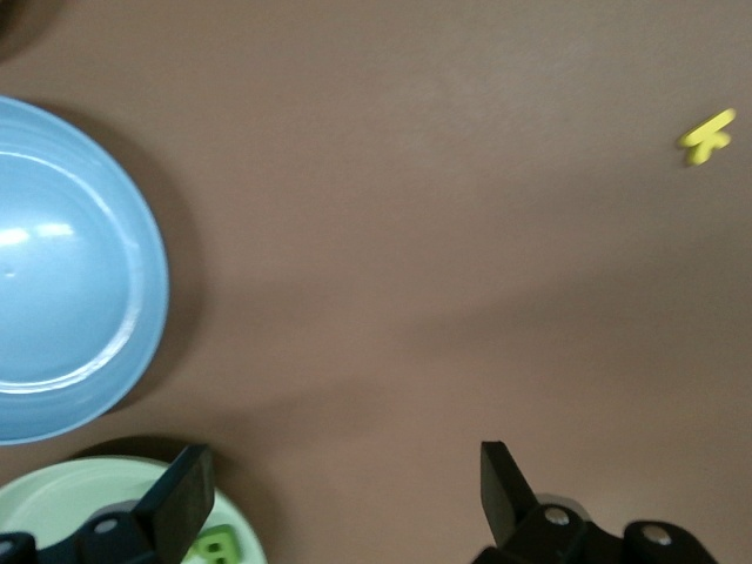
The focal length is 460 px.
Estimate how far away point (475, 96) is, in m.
0.29
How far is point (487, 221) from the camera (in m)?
0.30
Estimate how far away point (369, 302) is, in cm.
30.1
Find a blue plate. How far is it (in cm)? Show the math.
Position in the image: (85, 288)
Endpoints: (84, 134), (84, 423)
Apparent size = 423 - 134 = 289 px
Physical size: about 16.9 cm
Depth = focal length * physical size / apparent size = 460 * 16.9 / 289 = 26.9 cm
